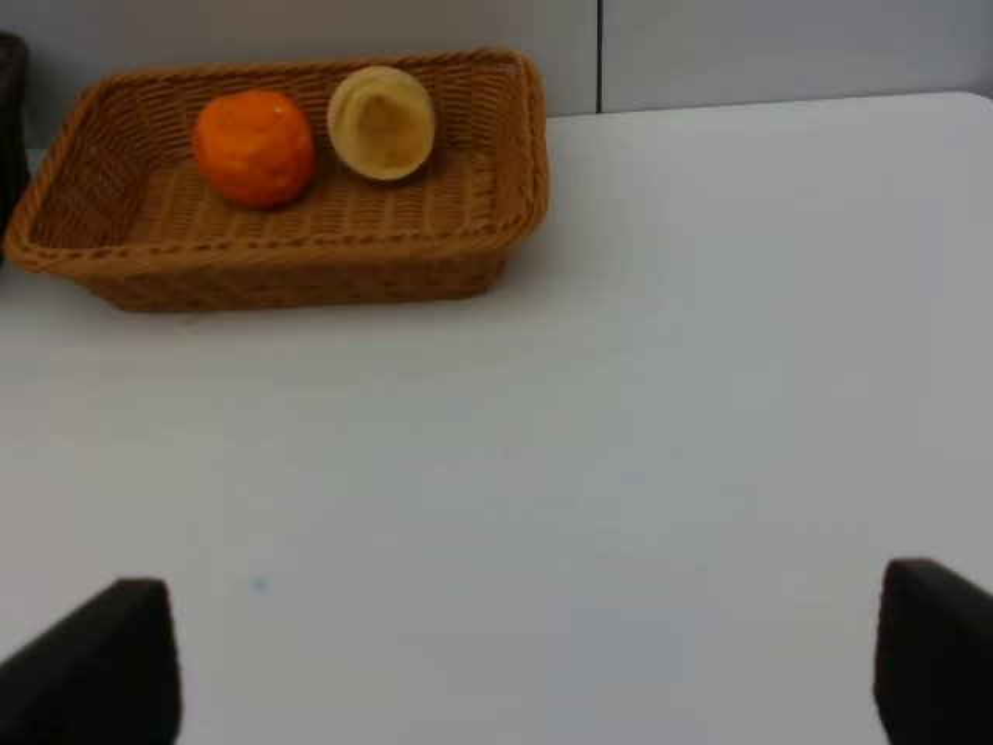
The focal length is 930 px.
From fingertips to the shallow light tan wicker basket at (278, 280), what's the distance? 0.432 metres
